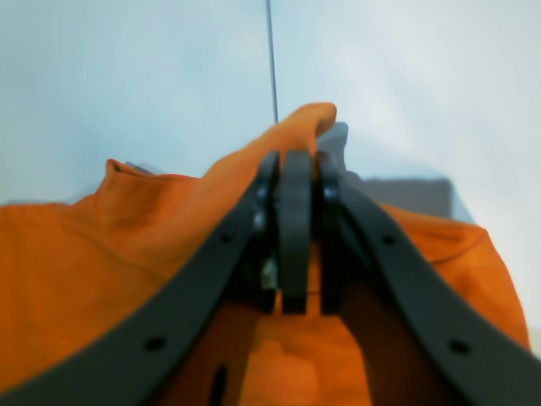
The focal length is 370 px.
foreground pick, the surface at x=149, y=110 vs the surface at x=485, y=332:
the surface at x=485, y=332
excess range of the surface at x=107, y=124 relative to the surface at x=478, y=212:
4.4 centimetres
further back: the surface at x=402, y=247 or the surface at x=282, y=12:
the surface at x=282, y=12
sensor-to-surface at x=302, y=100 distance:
16.9 centimetres
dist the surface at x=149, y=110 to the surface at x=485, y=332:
17.6 centimetres
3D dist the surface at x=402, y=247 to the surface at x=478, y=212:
9.9 centimetres
